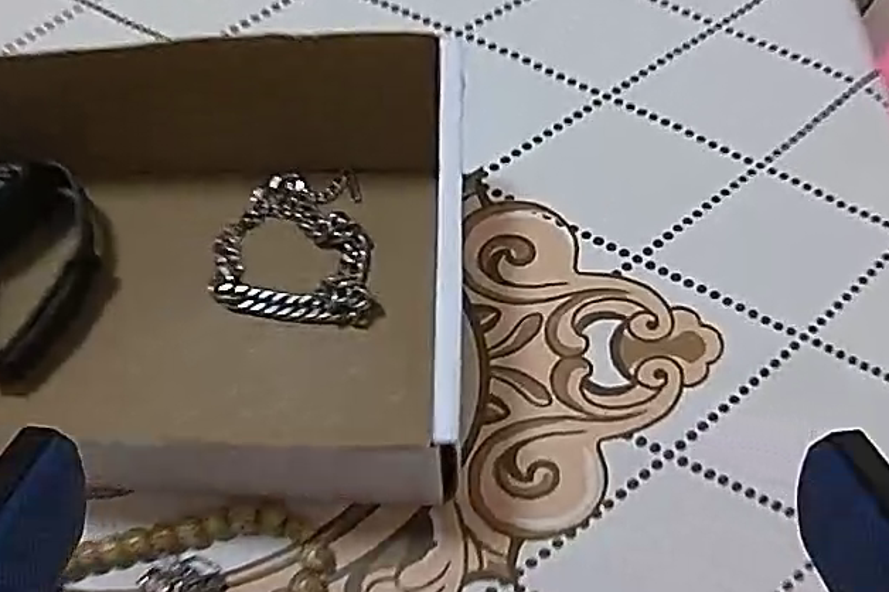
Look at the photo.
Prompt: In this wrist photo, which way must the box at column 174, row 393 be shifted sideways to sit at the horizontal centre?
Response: right

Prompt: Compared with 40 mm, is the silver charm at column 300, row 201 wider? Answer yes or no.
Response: yes

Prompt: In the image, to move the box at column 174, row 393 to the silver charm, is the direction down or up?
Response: up

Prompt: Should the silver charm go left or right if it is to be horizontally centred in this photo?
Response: right

